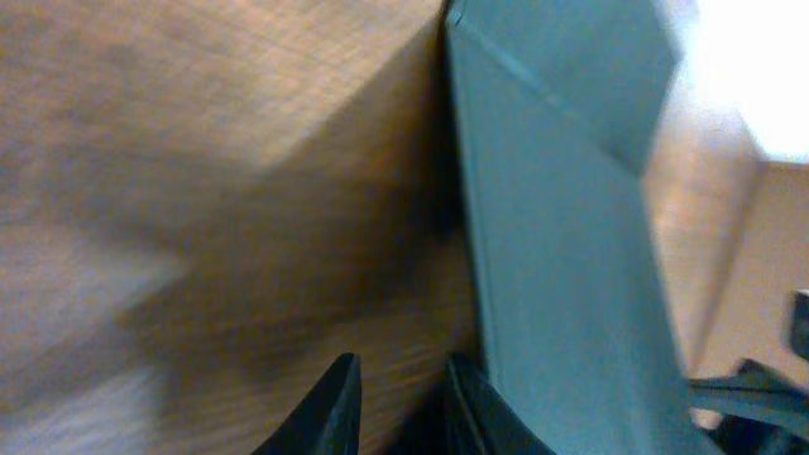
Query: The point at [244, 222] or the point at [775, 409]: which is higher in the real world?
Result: point at [775, 409]
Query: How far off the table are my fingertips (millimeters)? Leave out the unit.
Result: 26
